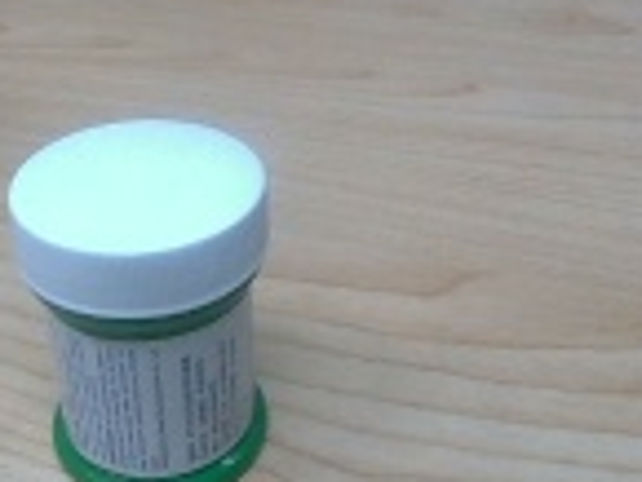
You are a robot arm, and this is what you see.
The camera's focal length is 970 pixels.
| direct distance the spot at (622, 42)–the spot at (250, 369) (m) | 0.224 |
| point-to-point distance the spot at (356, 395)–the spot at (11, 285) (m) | 0.084 |
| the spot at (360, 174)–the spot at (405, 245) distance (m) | 0.034 |
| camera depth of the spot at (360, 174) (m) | 0.259 |
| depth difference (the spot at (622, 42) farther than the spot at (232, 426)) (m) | 0.170 |
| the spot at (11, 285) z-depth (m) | 0.216 |
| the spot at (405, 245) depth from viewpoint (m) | 0.232 |
